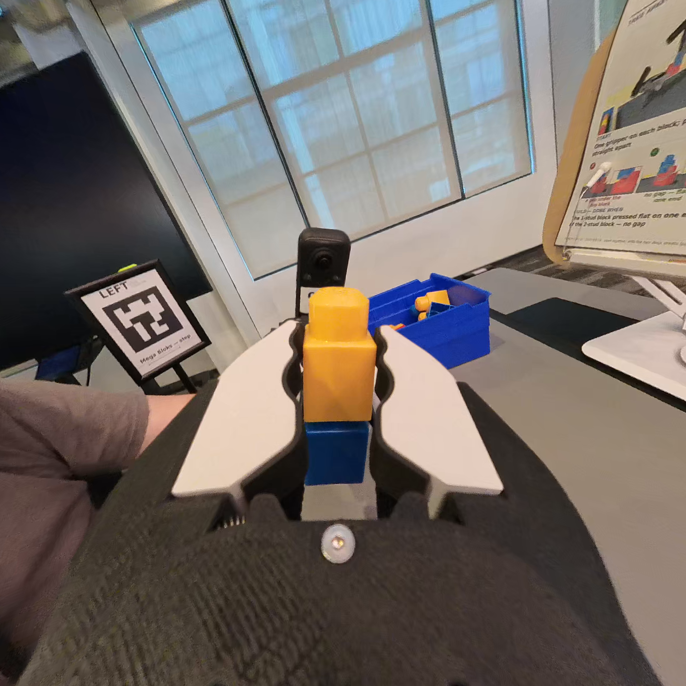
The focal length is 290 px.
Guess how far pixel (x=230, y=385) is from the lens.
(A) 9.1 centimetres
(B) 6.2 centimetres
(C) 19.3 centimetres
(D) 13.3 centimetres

A

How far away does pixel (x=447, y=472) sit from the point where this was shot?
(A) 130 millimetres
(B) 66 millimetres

B

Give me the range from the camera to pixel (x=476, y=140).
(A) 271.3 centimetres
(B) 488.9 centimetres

A

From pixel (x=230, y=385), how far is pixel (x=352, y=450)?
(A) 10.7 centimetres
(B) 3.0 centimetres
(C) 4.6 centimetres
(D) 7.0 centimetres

D

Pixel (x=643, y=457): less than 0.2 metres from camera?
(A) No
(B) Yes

A

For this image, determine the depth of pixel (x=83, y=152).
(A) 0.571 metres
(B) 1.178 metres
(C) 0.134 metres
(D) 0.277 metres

B

